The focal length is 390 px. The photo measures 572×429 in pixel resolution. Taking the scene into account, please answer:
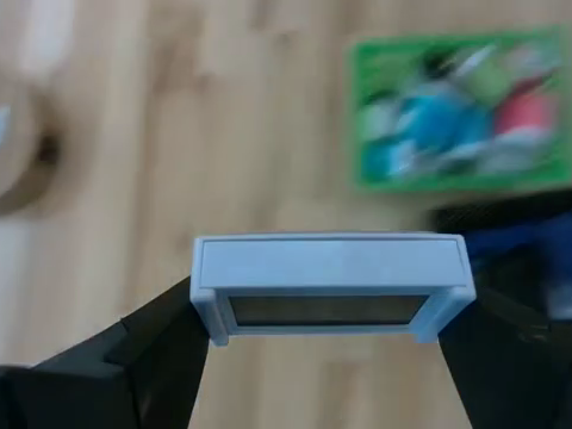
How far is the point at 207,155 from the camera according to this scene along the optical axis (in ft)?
1.12

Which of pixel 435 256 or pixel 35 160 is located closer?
pixel 435 256

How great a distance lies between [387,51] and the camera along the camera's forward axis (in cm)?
28.7

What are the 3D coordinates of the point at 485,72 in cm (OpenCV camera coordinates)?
(13.9, -9.9, 26.8)

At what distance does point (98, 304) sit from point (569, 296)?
0.38 m

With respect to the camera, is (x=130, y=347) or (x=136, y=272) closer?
(x=130, y=347)

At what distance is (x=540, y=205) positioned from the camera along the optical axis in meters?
0.27

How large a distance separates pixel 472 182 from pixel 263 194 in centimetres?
16.3

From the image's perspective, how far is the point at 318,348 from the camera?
313 millimetres

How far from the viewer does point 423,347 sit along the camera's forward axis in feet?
1.00

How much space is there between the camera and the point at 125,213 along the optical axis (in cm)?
34.2

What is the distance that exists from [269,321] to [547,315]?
27.5 centimetres

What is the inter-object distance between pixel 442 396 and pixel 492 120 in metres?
0.21

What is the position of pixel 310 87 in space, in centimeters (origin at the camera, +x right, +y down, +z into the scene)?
(2.2, -11.2, 34.1)

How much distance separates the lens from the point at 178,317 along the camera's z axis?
7.7 centimetres

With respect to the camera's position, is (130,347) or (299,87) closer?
(130,347)

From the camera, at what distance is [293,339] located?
31.6 cm
